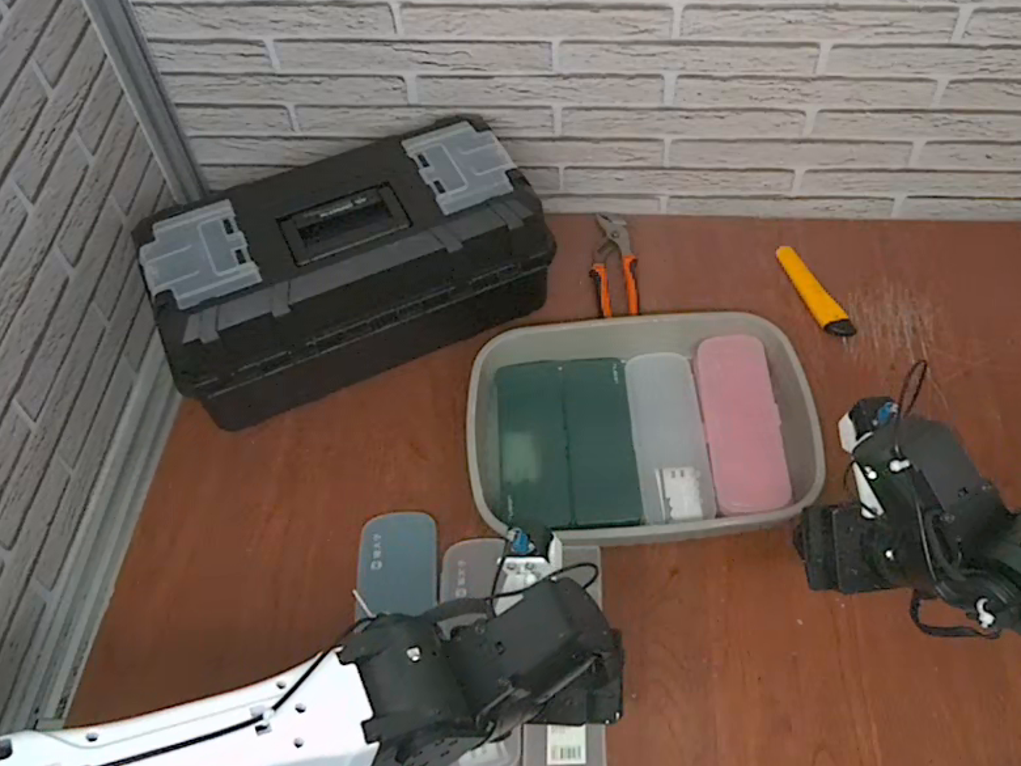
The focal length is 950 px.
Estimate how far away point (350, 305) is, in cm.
95.6
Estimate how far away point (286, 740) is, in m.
0.507
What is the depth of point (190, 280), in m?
0.931
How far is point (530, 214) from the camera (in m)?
1.019
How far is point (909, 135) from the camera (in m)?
1.165
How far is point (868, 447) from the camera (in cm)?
66.3
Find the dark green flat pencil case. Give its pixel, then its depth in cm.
(601, 465), 97.9 cm
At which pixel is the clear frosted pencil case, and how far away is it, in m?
(668, 461), 0.999 m
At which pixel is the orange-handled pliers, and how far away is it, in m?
(614, 248), 1.199 m
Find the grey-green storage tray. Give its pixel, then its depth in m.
(577, 426), 1.010 m
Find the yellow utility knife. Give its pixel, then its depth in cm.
(823, 308), 114.2 cm
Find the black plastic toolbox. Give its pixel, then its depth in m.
(280, 299), 0.930 m
